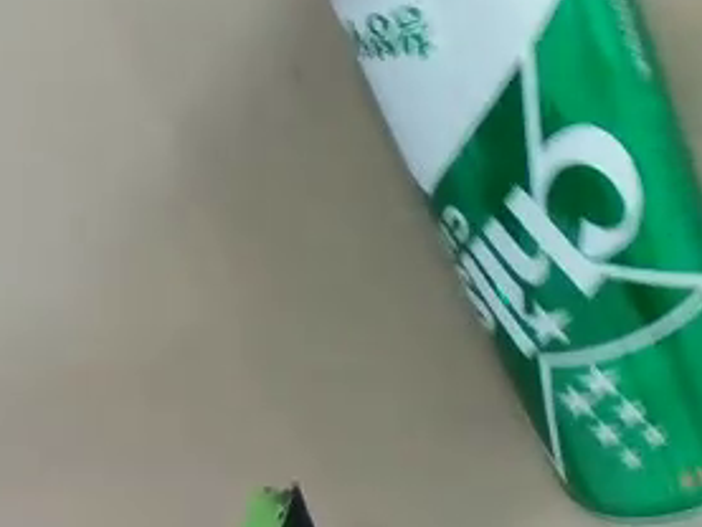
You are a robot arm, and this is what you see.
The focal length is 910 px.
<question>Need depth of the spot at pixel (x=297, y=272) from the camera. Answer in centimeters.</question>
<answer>Around 22.0 centimeters.</answer>
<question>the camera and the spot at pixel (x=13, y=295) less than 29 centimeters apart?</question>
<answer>Yes</answer>
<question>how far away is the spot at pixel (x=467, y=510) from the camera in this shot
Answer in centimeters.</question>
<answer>The spot at pixel (x=467, y=510) sits about 25.5 centimeters away.</answer>
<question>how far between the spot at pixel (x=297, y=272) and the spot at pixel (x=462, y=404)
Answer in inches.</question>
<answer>~2.3 inches</answer>
